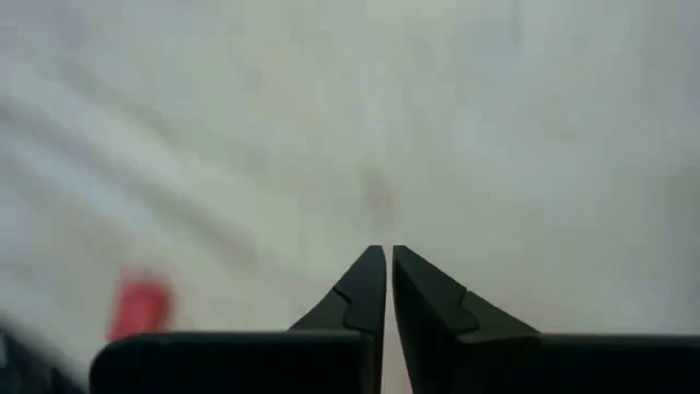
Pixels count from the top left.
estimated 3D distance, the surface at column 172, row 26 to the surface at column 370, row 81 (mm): 155
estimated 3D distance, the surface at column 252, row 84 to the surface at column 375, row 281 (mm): 209
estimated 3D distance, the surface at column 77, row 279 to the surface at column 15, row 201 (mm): 88
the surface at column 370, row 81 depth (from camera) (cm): 22.9
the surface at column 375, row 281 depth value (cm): 7.9
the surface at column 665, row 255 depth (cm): 19.6
